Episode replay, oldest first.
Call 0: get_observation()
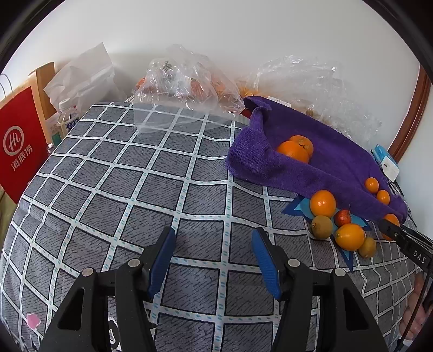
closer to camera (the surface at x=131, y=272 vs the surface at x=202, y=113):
The surface at x=131, y=272.
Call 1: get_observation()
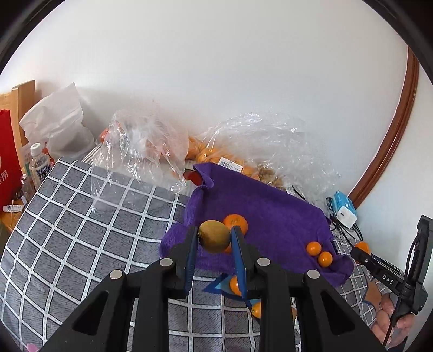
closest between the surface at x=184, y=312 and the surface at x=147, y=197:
The surface at x=184, y=312.
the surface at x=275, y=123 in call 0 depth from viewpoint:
283 mm.
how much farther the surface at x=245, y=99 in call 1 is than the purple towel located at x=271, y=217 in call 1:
54 mm.
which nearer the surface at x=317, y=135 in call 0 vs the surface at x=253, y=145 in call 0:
The surface at x=253, y=145 in call 0.
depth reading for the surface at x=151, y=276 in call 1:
65 mm.
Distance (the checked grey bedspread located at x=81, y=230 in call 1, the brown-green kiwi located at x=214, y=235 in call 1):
195 mm.
